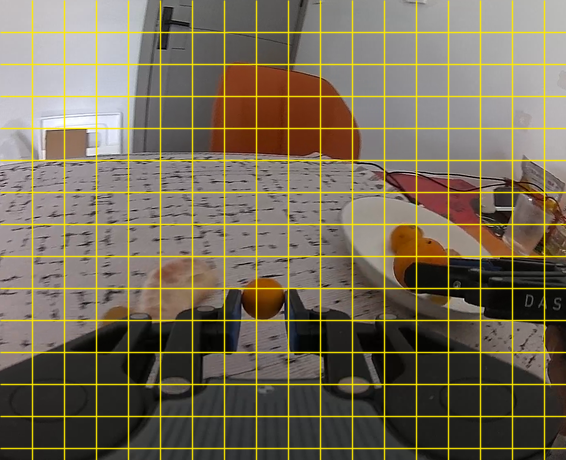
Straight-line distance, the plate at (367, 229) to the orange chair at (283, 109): 58.9 cm.
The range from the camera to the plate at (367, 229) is 34.0 cm.
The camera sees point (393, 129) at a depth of 111.1 cm.
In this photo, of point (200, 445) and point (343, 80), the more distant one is point (343, 80).
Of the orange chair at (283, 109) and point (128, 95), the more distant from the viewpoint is point (128, 95).
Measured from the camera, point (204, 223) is 30.5 cm away.
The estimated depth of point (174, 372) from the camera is 6.3 cm.
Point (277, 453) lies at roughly 4.2 cm from the camera.
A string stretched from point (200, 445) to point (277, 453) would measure 1.3 cm.
